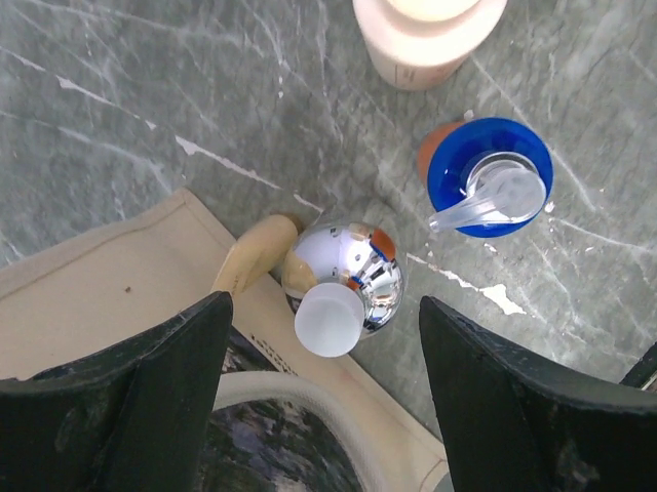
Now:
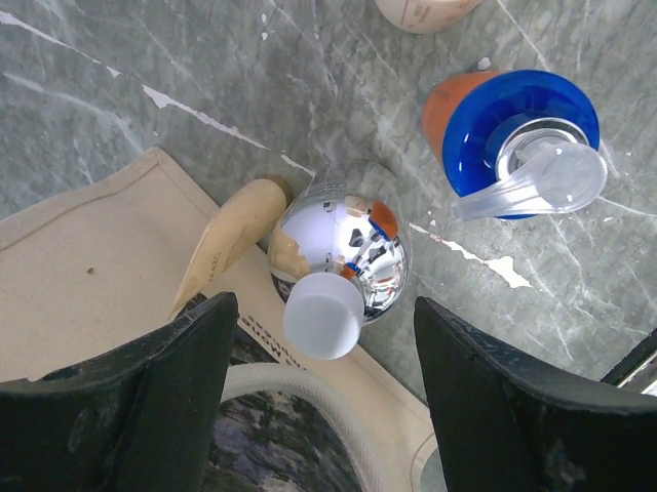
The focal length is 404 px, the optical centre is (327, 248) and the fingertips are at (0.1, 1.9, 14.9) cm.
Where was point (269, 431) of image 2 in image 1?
[280, 437]
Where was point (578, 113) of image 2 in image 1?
[531, 150]
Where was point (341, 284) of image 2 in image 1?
[346, 292]
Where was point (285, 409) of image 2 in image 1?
[295, 421]
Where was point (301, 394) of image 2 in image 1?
[309, 405]
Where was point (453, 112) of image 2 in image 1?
[435, 150]
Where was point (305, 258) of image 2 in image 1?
[313, 275]
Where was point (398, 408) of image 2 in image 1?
[403, 434]
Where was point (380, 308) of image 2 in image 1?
[379, 322]
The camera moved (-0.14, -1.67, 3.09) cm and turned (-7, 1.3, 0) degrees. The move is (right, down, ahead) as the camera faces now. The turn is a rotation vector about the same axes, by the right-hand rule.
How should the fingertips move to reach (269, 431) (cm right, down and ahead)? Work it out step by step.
Same point in image 1: (280, 437)
Lens distortion: small
With the camera's turn undone = (280, 437) rotated by (7, -1.3, 0) degrees = (273, 380)
Shift in y = 380 - 431 = -51 px
Pixels from centre = 380 - 248 = 132 px
Depth = (focal length * move down - pixels from centre * move ahead) / shift = (404 * (-1.67) - 132 * 3.09) / (-51) = (-674.68 - 407.88) / (-51) = -1082.56 / (-51) = 21.2 cm
Right of the camera = (x - centre x) * depth / focal length = (269 - 327) * 21.2 / 404 = -3.0 cm
Down from the camera = (y - centre y) * depth / focal length = (431 - 248) * 21.2 / 404 = 9.6 cm
Offset = (right, down, depth) - fingertips = (-3.0, 9.6, 21.2) - (0.1, 1.9, 14.9) = (-3.1, 7.7, 6.3) cm
Between the fingers? no
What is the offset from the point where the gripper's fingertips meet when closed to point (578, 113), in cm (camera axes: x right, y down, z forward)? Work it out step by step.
Same point in image 1: (531, 150)
Lens distortion: small
With the camera's turn undone = (531, 150) rotated by (7, -1.3, 0) degrees = (527, 97)
Shift in x = 527 - 578 = -51 px
Pixels from centre = 527 - 327 = 200 px
Depth = (focal length * move right - pixels from centre * move ahead) / shift = (404 * (-0.14) - 200 * 3.09) / (-51) = (-56.56 - 618) / (-51) = -674.56 / (-51) = 13.2 cm
Right of the camera = (x - centre x) * depth / focal length = (578 - 327) * 13.2 / 404 = 8.2 cm
Down from the camera = (y - centre y) * depth / focal length = (113 - 248) * 13.2 / 404 = -4.4 cm
Offset = (right, down, depth) - fingertips = (8.2, -4.4, 13.2) - (0.1, 1.9, 14.9) = (8.1, -6.3, -1.7) cm
Between the fingers? no
